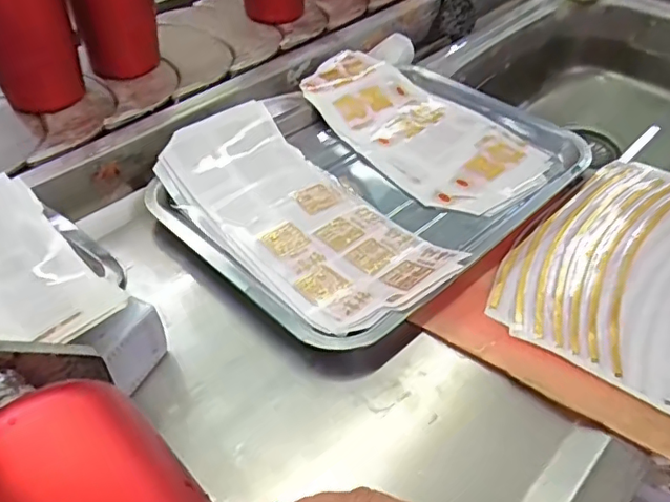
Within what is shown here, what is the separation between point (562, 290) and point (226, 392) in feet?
0.842

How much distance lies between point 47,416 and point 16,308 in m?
0.155

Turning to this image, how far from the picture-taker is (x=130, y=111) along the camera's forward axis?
0.583m

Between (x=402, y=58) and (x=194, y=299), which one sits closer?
(x=194, y=299)

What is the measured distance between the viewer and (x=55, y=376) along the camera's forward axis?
28.1cm

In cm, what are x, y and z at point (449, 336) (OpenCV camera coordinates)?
(8.2, 6.1, 42.1)

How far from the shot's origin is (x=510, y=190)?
536 mm

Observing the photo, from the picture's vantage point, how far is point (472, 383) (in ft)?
1.270

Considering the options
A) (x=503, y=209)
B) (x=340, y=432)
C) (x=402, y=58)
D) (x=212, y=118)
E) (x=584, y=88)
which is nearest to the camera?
(x=340, y=432)

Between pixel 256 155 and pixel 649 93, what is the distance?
62.1cm

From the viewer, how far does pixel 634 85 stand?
2.809 ft

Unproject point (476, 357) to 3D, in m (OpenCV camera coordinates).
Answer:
(0.096, 0.072, 0.402)

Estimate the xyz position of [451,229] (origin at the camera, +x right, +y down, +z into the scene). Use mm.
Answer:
(98, -18, 499)

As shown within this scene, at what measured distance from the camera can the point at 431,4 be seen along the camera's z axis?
788mm

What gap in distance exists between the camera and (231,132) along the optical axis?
1.881ft

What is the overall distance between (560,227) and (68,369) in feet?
1.297

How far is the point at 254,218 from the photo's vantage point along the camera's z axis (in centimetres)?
50.6

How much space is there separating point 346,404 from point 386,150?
281mm

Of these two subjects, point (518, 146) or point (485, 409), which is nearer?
point (485, 409)

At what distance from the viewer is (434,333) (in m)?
0.424

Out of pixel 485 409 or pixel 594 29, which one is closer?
pixel 485 409

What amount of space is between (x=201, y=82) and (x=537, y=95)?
57.5 cm

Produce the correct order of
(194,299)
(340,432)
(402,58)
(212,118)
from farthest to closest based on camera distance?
1. (402,58)
2. (212,118)
3. (194,299)
4. (340,432)
